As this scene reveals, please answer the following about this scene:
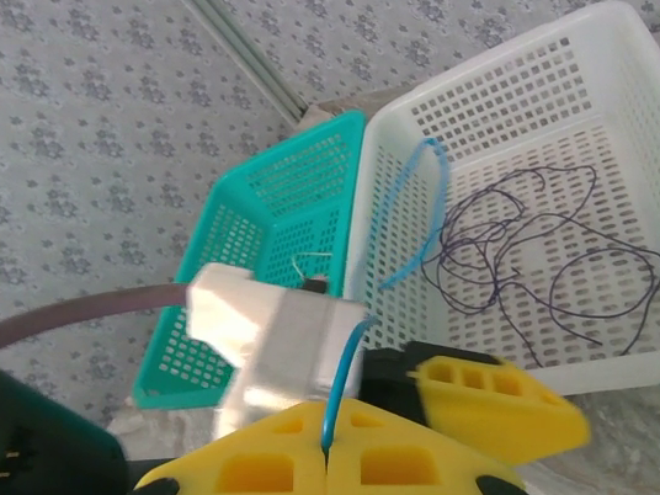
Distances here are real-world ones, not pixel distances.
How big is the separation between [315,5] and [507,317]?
0.555m

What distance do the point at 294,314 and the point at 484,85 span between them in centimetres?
44.2

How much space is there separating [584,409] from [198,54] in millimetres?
773

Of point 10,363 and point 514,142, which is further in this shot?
point 10,363

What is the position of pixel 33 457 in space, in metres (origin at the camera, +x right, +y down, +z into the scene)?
(-0.082, 0.058, 0.131)

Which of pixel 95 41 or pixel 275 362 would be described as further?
pixel 95 41

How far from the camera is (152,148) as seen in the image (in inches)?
30.59

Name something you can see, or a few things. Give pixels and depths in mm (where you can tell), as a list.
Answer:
- blue cable [420,256]
- dark purple cable [541,254]
- white basket [504,94]: 491 mm

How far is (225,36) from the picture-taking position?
2.766 feet

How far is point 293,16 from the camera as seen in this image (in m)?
0.765

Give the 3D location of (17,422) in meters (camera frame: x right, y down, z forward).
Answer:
(-0.087, 0.049, 0.131)

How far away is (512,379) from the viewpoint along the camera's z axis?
187 millimetres

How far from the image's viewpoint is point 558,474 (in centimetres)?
33.4

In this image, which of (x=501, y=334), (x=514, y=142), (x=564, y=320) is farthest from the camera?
(x=514, y=142)

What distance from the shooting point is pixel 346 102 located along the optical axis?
82.4cm

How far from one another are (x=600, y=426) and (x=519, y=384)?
20.3 cm

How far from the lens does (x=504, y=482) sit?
63mm

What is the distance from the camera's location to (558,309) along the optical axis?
371 millimetres
